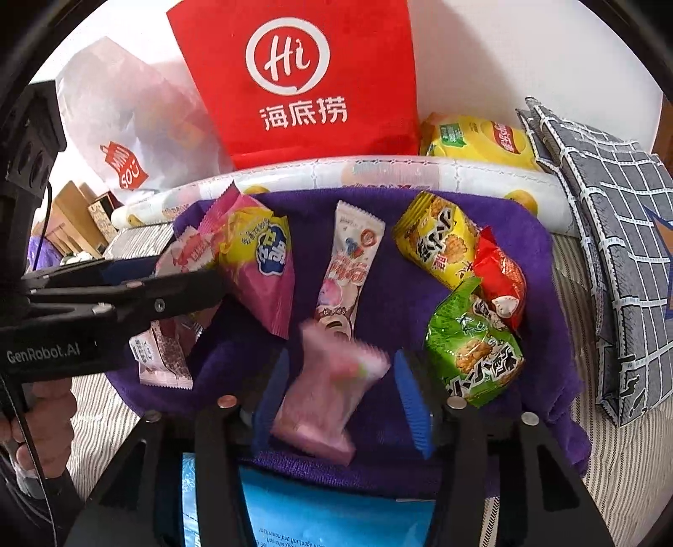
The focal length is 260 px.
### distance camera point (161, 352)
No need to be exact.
15 centimeters

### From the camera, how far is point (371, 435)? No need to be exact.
13 centimeters

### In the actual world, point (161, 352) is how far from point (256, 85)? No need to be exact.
25 centimeters

